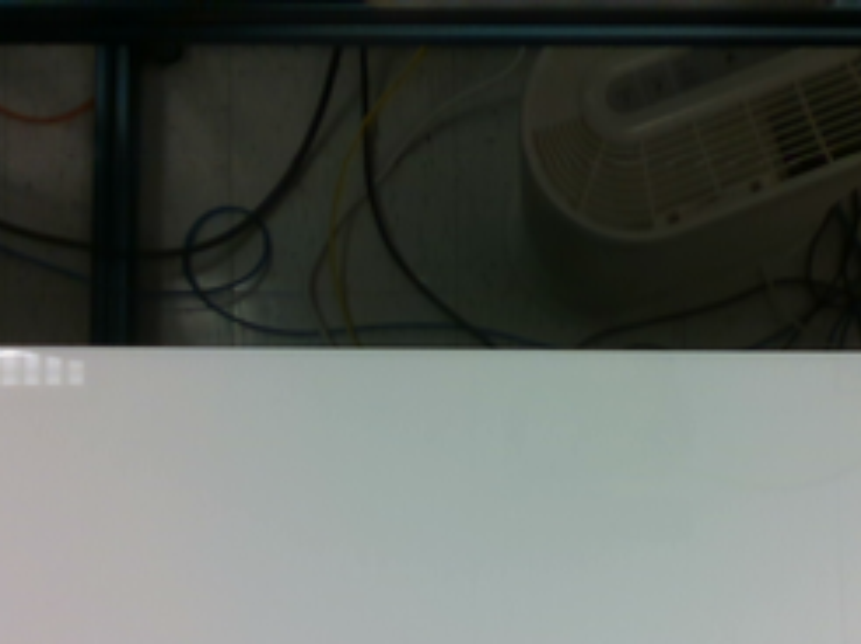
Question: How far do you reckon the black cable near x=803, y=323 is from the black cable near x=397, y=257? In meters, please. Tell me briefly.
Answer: Roughly 0.537 m in a straight line.

